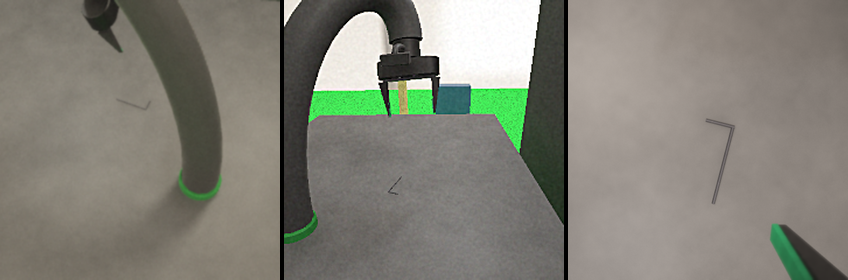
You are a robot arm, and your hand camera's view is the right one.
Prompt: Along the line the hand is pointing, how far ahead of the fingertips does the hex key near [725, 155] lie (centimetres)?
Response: Approx. 18.0 cm.

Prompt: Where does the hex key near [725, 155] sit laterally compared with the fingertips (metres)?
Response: That's 0.071 m right.

